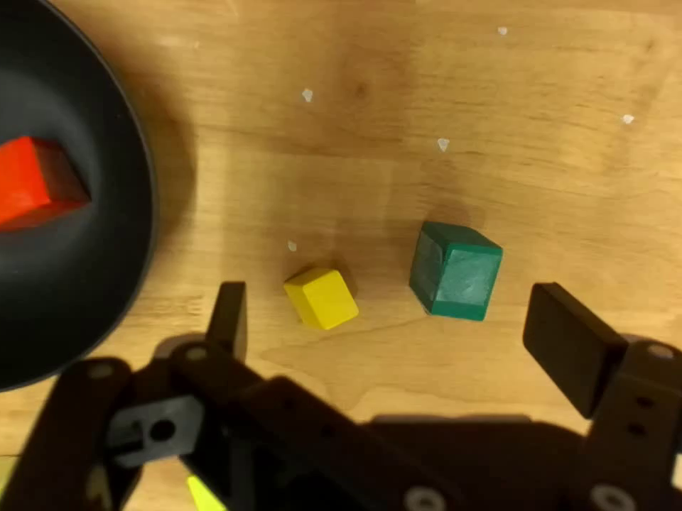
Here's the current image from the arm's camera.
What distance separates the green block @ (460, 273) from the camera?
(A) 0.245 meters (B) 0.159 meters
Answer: A
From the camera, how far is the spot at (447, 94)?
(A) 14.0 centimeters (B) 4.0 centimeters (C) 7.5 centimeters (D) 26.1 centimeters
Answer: D
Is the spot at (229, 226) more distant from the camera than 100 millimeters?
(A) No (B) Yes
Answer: B
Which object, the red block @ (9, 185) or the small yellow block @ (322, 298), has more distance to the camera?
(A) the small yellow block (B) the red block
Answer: A
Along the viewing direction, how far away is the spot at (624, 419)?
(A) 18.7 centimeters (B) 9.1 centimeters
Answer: B
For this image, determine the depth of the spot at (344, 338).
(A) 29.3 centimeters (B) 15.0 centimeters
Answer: A
